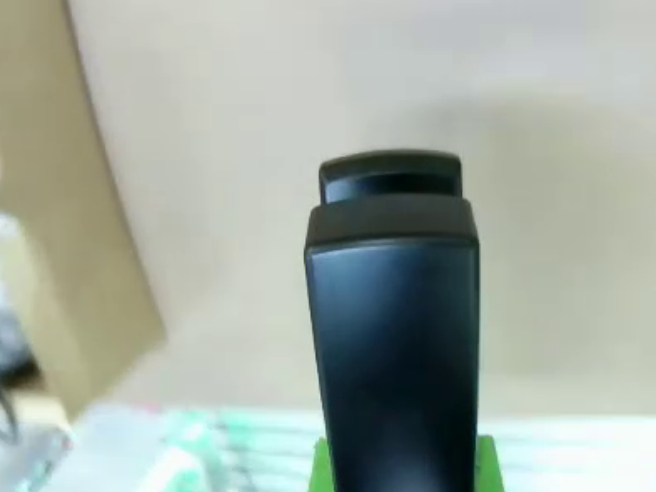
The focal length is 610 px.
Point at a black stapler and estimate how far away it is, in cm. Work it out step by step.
Pixel: (393, 351)
Edges: (321, 395), (478, 395)
Apparent span = 478 - 321 = 157 px
True span ~ 2.8 cm
Depth = focal length * true span / apparent span = 610 * 2.8 / 157 = 10.9 cm
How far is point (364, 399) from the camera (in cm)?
10.7
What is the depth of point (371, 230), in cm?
9.9
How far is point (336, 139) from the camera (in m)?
0.239
